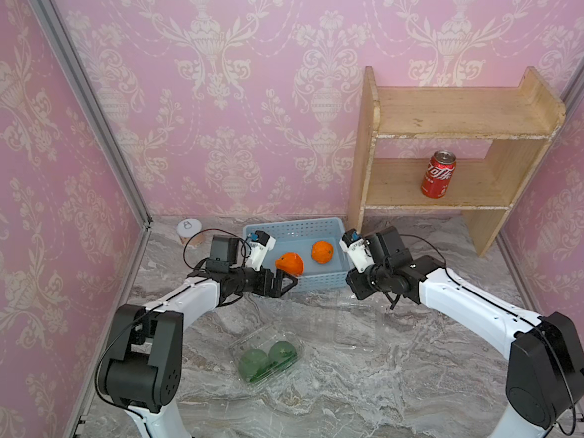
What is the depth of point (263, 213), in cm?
125.4
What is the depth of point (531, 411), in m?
0.485
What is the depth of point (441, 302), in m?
0.596
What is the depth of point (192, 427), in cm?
82.5
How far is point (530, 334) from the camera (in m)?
0.491
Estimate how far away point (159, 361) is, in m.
0.495
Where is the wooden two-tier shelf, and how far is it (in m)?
(487, 190), 0.998 m
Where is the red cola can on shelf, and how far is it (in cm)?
(435, 185), 95.0 cm
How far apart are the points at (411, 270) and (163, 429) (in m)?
0.476
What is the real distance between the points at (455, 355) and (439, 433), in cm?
19.9
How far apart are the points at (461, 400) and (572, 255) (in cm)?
47.9
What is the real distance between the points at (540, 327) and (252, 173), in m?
0.861
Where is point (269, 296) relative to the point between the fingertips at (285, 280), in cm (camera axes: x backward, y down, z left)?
9.0, 3.0, 3.3
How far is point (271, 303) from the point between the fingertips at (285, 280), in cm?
12.0
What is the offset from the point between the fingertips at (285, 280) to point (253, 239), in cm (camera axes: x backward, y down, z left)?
7.1, -10.1, 7.1
